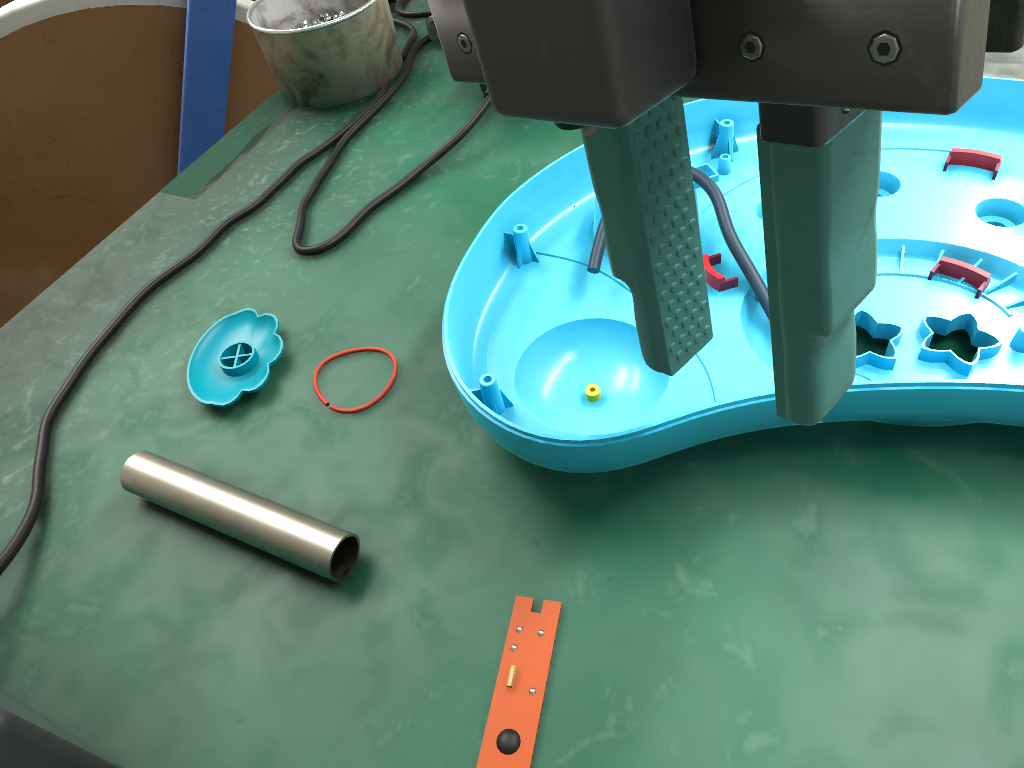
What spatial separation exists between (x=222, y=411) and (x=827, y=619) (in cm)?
24.5

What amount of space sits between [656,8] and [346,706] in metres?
0.209

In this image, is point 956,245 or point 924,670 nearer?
point 924,670

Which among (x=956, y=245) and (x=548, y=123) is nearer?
(x=956, y=245)

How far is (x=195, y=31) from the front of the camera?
705 mm

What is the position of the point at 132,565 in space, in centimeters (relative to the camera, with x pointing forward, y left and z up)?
(27.9, 13.9, -6.7)

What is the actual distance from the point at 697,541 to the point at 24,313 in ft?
1.153

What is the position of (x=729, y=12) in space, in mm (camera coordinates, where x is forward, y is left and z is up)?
(117, -34, 57)

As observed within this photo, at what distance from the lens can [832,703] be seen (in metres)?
0.214

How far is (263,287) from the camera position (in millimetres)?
375

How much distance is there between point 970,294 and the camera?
293 mm

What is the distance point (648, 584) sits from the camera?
0.804ft

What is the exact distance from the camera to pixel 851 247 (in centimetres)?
15.4

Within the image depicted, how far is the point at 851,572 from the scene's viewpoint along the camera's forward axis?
0.238m

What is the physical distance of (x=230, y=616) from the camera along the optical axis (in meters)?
0.260

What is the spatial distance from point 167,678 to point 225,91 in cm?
65.5

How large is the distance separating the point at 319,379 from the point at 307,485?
0.055 meters

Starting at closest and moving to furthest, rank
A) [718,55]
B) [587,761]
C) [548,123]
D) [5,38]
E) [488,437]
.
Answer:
1. [718,55]
2. [587,761]
3. [488,437]
4. [548,123]
5. [5,38]

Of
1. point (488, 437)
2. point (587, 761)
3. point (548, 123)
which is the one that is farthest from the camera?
point (548, 123)

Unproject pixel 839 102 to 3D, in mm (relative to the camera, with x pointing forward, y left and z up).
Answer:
(113, -49, 42)

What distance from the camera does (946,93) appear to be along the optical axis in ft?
0.335

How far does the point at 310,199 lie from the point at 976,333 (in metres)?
0.321

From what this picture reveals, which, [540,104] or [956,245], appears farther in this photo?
[956,245]
